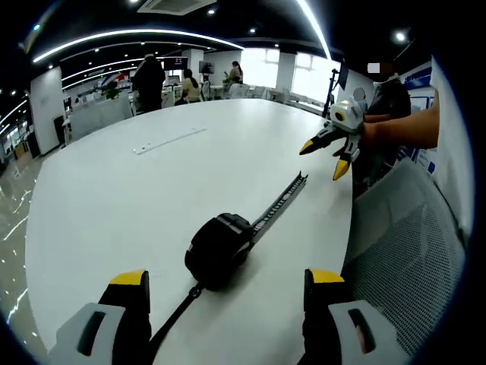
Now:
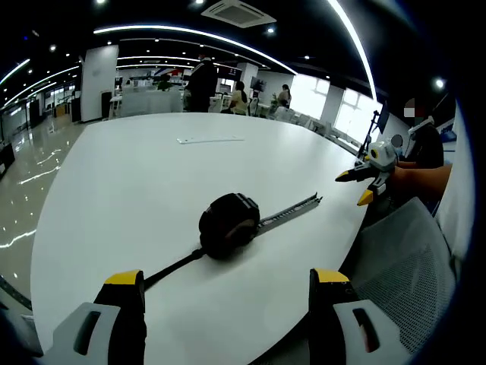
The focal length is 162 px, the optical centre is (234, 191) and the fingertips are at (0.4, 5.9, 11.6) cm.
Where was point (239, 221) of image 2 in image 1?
[235, 251]
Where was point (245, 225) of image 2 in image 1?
[241, 250]
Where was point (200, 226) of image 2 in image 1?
[187, 267]
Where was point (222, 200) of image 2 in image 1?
[204, 231]
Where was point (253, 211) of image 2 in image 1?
[245, 233]
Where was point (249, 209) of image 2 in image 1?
[241, 233]
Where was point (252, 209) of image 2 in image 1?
[244, 232]
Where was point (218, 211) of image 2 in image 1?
[203, 246]
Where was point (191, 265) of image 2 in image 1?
[193, 306]
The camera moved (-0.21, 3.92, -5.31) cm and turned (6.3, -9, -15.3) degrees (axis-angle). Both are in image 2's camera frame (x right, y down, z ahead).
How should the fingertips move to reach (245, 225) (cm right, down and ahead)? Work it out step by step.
Match in image 1: (241, 250)
Lens distortion: small
Corrected for the turn = (241, 250) rotated by (-6.3, 9, 15.3) degrees = (248, 275)
Parallax in y = 275 - 225 = 50 px
Pixels from centre = 275 - 191 = 84 px
Depth = (focal length · move down - pixels from centre · move ahead) / parallax = (162 · 3.92 - 84 · (-5.31)) / 50 = (635.04 - (-446.04)) / 50 = 1081.08 / 50 = 21.6 cm
Right of the camera = (x - centre x) · depth / focal length = (245 - 234) · 21.6 / 162 = 1.5 cm
Down from the camera = (y - centre y) · depth / focal length = (225 - 191) · 21.6 / 162 = 4.5 cm
From the fingertips = (right, down, depth) - fingertips = (1.5, 4.5, 21.6) - (0.4, 5.9, 11.6) = (1.1, -1.4, 10.0) cm
If I closed now, would that point be between the fingertips? no
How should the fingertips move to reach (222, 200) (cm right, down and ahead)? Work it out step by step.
Match in image 1: (204, 231)
Lens distortion: small
Corrected for the turn = (204, 231) rotated by (-6.3, 9, 15.3) degrees = (217, 243)
Parallax in y = 243 - 200 = 43 px
Pixels from centre = 243 - 191 = 52 px
Depth = (focal length · move down - pixels from centre · move ahead) / parallax = (162 · 3.92 - 52 · (-5.31)) / 43 = (635.04 - (-276.12)) / 43 = 911.16 / 43 = 21.2 cm
Right of the camera = (x - centre x) · depth / focal length = (222 - 234) · 21.2 / 162 = -1.6 cm
Down from the camera = (y - centre y) · depth / focal length = (200 - 191) · 21.2 / 162 = 1.2 cm
From the fingertips = (right, down, depth) - fingertips = (-1.6, 1.2, 21.2) - (0.4, 5.9, 11.6) = (-2.0, -4.7, 9.6) cm
If I closed now, would that point be between the fingertips? no
